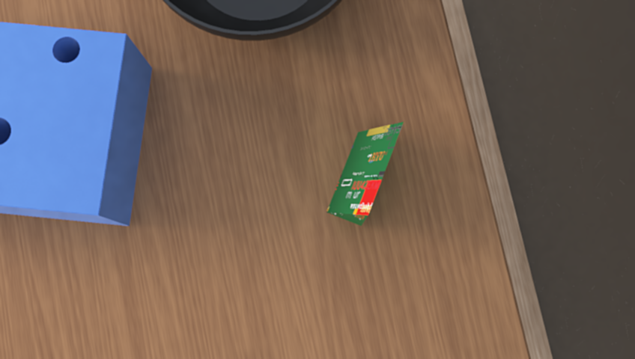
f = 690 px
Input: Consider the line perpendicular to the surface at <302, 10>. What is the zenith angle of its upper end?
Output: 38°.
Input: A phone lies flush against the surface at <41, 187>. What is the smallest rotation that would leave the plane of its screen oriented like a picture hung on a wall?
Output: 90°.
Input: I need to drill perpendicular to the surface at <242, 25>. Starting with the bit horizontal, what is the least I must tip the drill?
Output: 51°.
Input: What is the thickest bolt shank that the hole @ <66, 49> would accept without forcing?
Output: 1.6 centimeters.
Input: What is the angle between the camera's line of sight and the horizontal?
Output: 81°.
